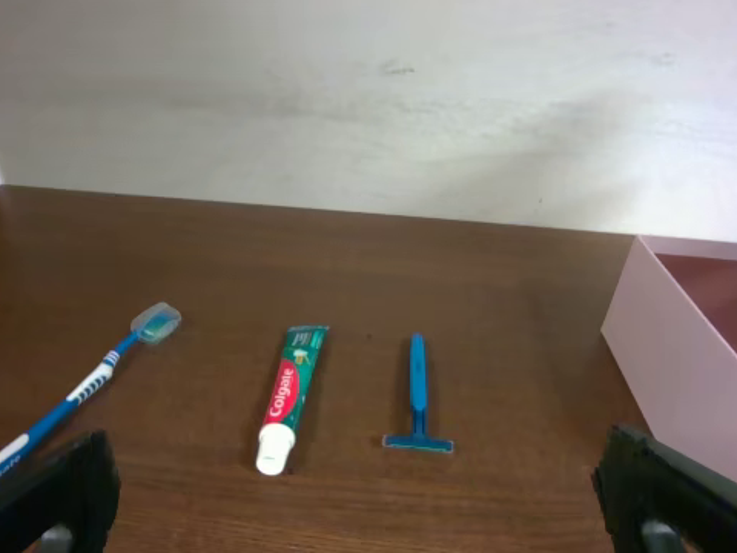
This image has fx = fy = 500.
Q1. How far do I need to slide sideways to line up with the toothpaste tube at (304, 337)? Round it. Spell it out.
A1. four centimetres left

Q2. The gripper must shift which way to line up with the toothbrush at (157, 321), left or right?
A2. left

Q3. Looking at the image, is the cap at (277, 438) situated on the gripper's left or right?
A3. left

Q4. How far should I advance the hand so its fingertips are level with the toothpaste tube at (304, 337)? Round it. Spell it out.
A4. twenty-five centimetres

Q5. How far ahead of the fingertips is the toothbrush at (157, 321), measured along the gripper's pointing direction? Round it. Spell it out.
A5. twenty-six centimetres

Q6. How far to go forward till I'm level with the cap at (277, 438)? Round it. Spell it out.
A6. fifteen centimetres

